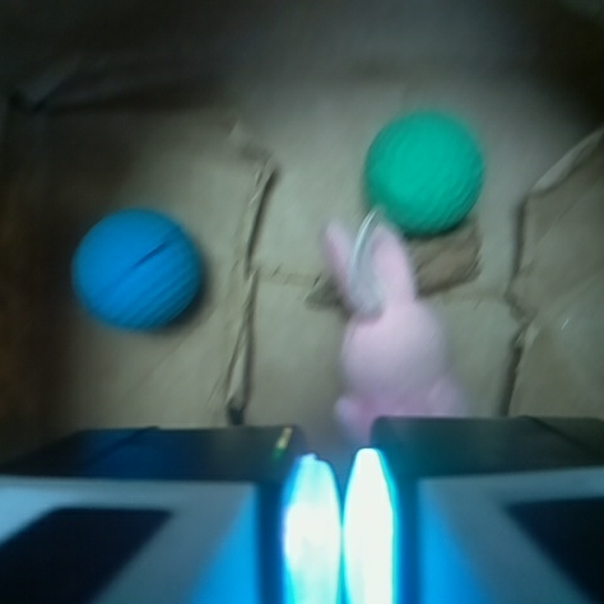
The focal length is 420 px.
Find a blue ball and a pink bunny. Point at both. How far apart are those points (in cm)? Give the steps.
Blue ball: pixel (136, 269), depth ≈ 13.3 cm
Pink bunny: pixel (394, 345), depth ≈ 13.2 cm
Gap across the image ≈ 8.5 cm
Depth gap = 13.3 − 13.2 = 0.1 cm
Distance = √(gap across the image² + depth gap²) = √(8.5² + 0.1²) = 8.5 cm
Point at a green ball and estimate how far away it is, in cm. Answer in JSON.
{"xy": [424, 171], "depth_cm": 12.7}
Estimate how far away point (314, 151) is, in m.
0.160
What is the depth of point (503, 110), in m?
0.155
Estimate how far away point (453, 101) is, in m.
0.156
